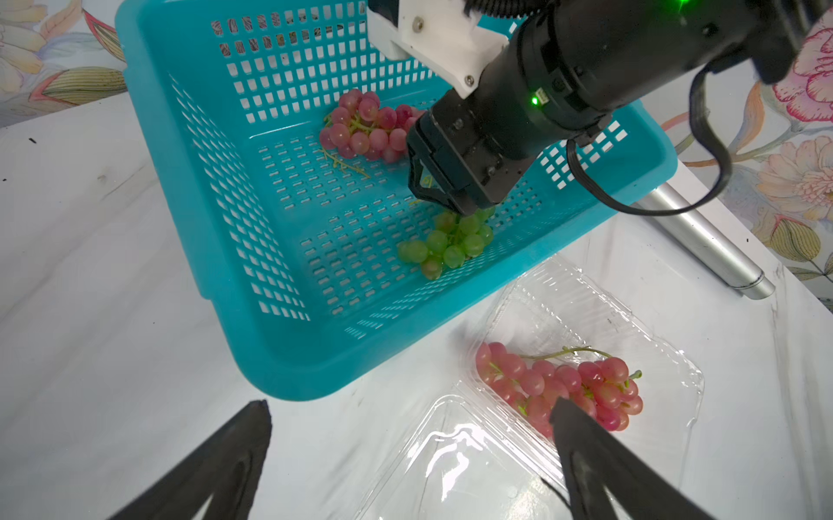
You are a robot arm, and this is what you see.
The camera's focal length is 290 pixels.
<question>What's the distance between the gripper's fingertips and the teal basket seen at (238,73)?</question>
<answer>Around 27.3 cm to the teal basket seen at (238,73).</answer>
<question>What's the distance between the gripper's fingertips and the silver metal cylinder seen at (690,228)?</question>
<answer>Around 39.9 cm to the silver metal cylinder seen at (690,228).</answer>
